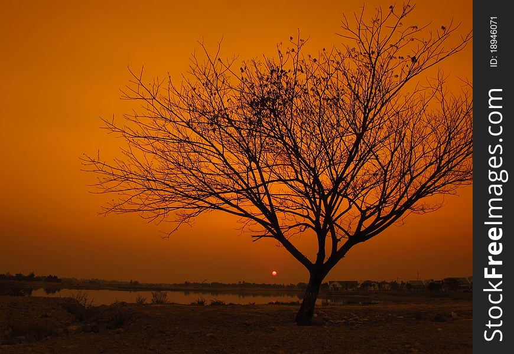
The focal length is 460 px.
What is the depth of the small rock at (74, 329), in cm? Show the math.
Endpoints: (66, 330), (81, 328)
Physical size ≈ 33.4 cm
Size in the image = √((81 − 66)² + (330 − 328)²) = 15 px
Depth = focal length × physical size ÷ size in the image = 460 × 33.4 ÷ 15 = 1024.3 cm
